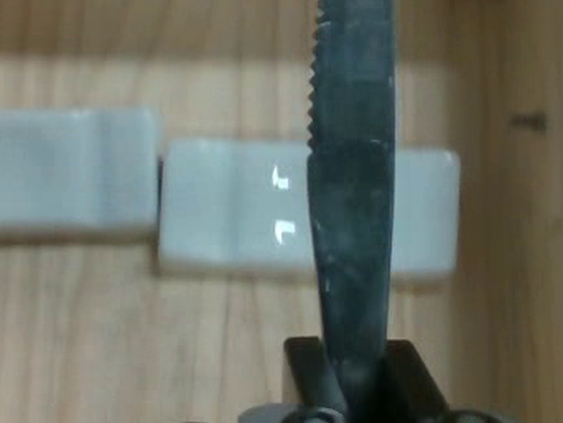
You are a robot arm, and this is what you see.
The spot at <221, 74> closer than the serrated blade near <359, 153>?
No
i need the depth for the spot at <106, 290>
Give it in millimeters. Digits only.
355
How far do you reckon the serrated blade near <359, 153> is from the spot at <35, 356> (millimeters)? Digits only.
210
What is the Euclidean distance between the spot at <506, 255> and the spot at <540, 150> (millimeters)? Digits only.
46
